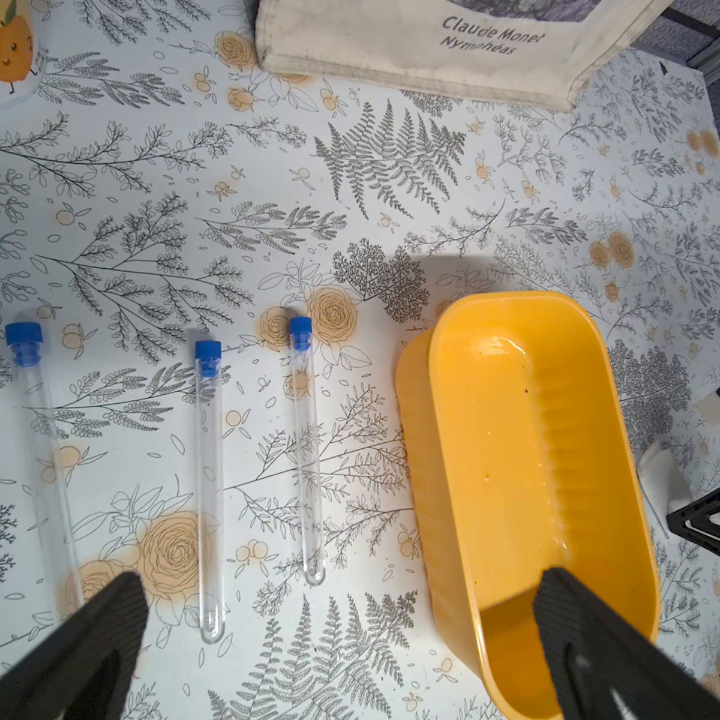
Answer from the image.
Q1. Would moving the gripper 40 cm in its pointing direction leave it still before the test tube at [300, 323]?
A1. no

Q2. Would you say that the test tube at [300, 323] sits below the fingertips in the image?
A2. No.

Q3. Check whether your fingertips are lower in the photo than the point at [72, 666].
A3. No.

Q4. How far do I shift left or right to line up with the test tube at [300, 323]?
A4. 2.4 cm to the left.

